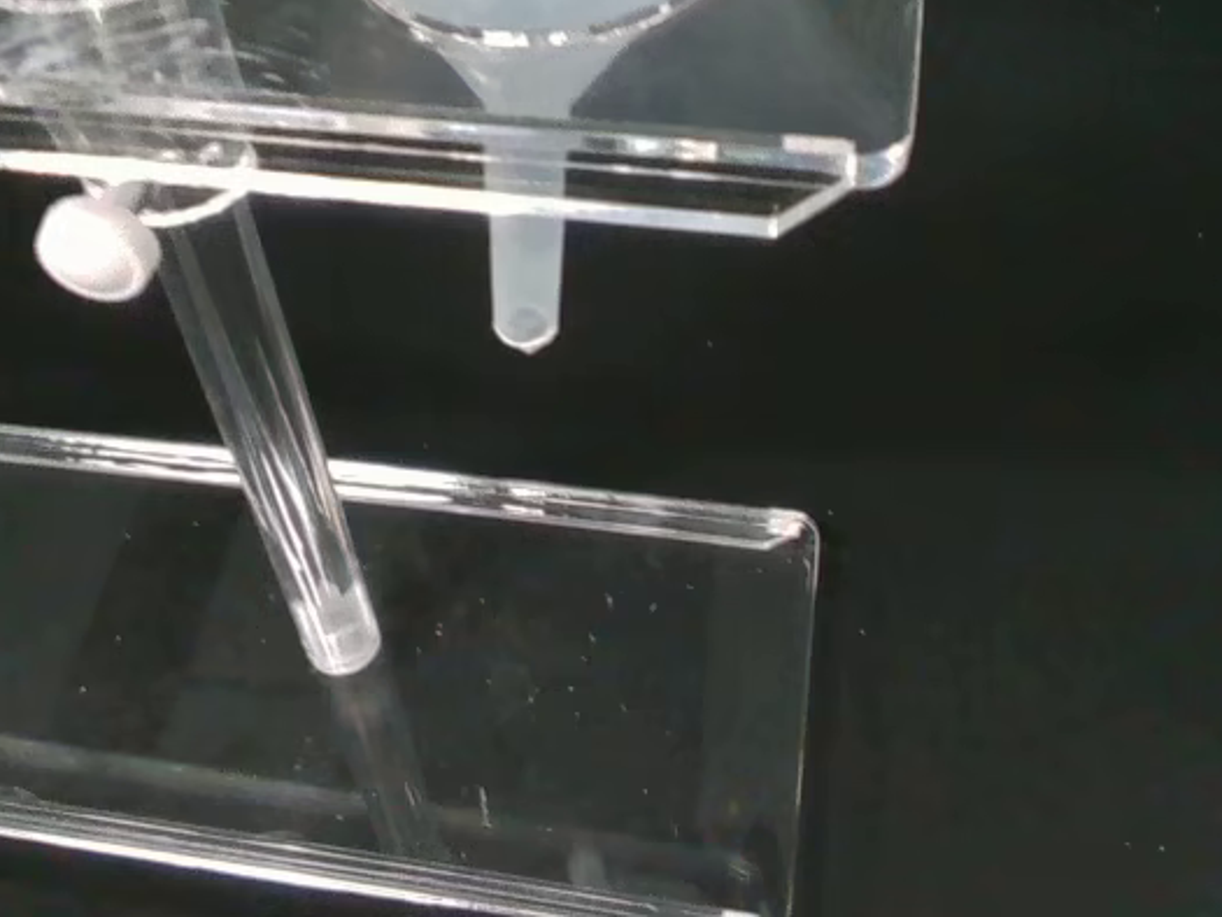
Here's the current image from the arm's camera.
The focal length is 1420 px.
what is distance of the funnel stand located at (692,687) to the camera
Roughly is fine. 30 centimeters
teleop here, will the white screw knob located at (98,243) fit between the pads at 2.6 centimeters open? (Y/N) Y
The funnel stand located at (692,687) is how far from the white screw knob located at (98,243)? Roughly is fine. 17 centimeters
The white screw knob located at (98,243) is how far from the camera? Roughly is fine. 18 centimeters
